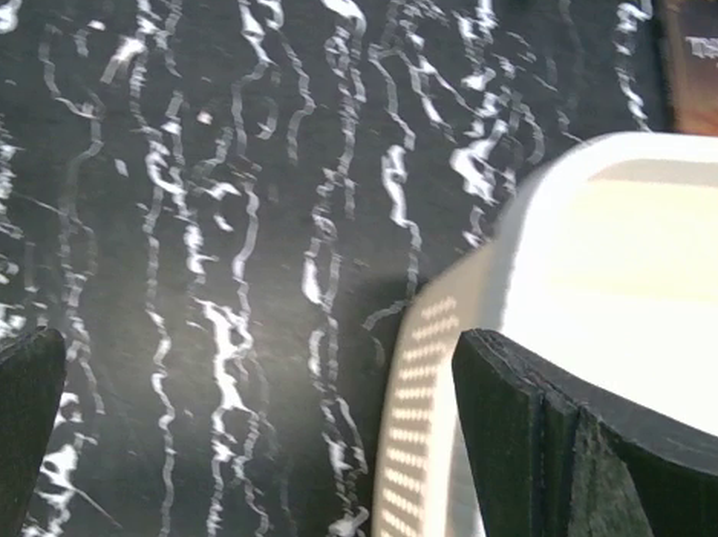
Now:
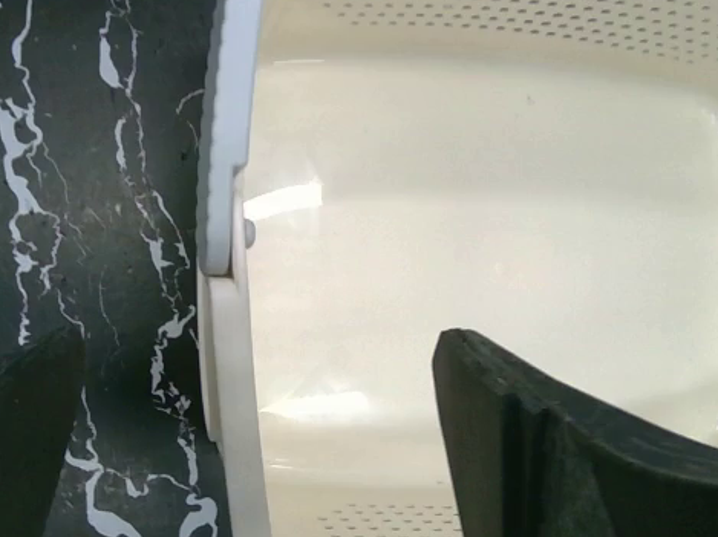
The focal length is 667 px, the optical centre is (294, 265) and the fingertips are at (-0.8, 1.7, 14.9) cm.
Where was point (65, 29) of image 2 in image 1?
[278, 251]
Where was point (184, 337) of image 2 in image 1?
out of view
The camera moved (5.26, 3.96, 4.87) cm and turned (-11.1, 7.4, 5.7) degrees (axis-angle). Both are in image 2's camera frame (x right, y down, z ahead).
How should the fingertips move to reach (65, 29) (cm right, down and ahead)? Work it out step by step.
Same point in image 1: (278, 251)
Lens distortion: small
Corrected for the turn = (278, 251) rotated by (11.1, -7.4, -5.7) degrees = (182, 125)
Shift in x = 182 − 65 = 117 px
Pixels from centre = 182 − 294 = -112 px
Depth = (focal length × move right − pixels from centre × move ahead) ÷ shift = (667 × 5.26 − (-112) × 4.87) ÷ 117 = (3508.42 − (-545.44)) ÷ 117 = 4053.86 ÷ 117 = 34.6 cm
Right of the camera ≈ -12.1 cm
Down from the camera ≈ -12.4 cm
Offset = (right, down, depth) − fingertips = (-12.1, -12.4, 34.6) − (-0.8, 1.7, 14.9) = (-11.3, -14.1, 19.7) cm
Would closing now pinch that exact spot? no
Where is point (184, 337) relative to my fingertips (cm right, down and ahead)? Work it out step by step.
Same point in image 1: out of view, so can't triangulate
Estimated depth ≈ 34.8 cm
Right of the camera = (x − centre x) × depth ÷ focal length = (184 − 294) × 34.8 ÷ 667 = -5.7 cm
Down from the camera = (y − centre y) × depth ÷ focal length = (337 − 265) × 34.8 ÷ 667 = 3.8 cm
Offset = (right, down, depth) − fingertips = (-5.7, 3.8, 34.8) − (-0.8, 1.7, 14.9) = (-4.9, 2.1, 19.9) cm
Would closing now pinch that exact spot? no
